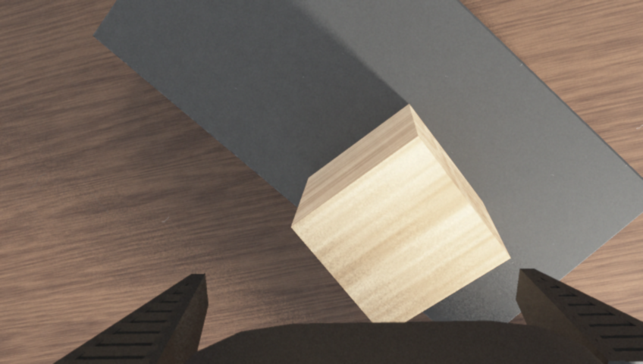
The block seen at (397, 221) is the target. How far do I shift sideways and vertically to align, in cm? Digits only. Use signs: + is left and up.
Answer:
[-1.3, 0.4]
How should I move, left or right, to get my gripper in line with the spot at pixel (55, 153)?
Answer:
left
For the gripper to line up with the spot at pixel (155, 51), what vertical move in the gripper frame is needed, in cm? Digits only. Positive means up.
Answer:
4.7
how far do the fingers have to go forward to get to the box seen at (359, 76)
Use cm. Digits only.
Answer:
8.4
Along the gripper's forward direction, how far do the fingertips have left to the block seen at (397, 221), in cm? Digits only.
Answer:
3.2
